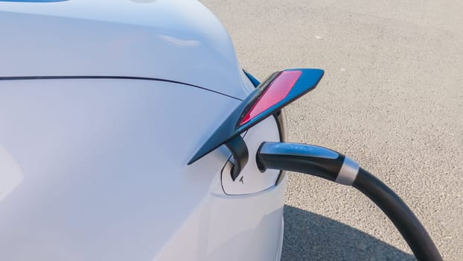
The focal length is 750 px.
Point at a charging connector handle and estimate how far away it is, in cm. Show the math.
Location: (307, 161)
Edges: (257, 152), (358, 171)
Apparent size = sqrt((358 - 257)^2 + (171 - 152)^2) = 103 px
Actual size: about 14.2 cm
Depth = focal length * actual size / apparent size = 750 * 14.2 / 103 = 103.4 cm
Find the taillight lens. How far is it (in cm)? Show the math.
Location: (273, 94)
Edges: (240, 124), (300, 71)
Apparent size = sqrt((300 - 240)^2 + (124 - 71)^2) = 80 px
Actual size: about 11.1 cm
Depth = focal length * actual size / apparent size = 750 * 11.1 / 80 = 104.1 cm
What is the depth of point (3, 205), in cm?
87.4
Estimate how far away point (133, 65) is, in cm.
103.1
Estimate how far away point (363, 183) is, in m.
1.074
